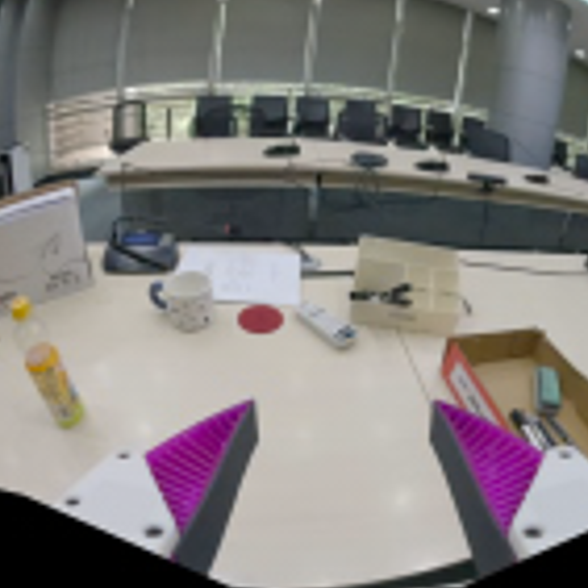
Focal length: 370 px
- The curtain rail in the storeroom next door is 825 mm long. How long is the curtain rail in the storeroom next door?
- 825 mm
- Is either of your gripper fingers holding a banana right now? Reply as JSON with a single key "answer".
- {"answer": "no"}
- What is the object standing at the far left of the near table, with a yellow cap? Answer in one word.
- Bottle
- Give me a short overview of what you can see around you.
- I'm facing a pale table in what looks like a meeting room, with a bottle, a mug, a red disc, some paper and a couple of boxes laid out on it. Beyond it is another long table with a row of dark chairs behind it. My two gripper fingers, with purple ribbed inner faces, are open at the bottom of the view.
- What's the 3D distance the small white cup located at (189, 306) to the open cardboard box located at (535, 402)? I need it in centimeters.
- The open cardboard box located at (535, 402) lies at a distance from the small white cup located at (189, 306) of about 64 centimetres.
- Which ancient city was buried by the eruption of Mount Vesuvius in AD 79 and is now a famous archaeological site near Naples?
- Pompeii
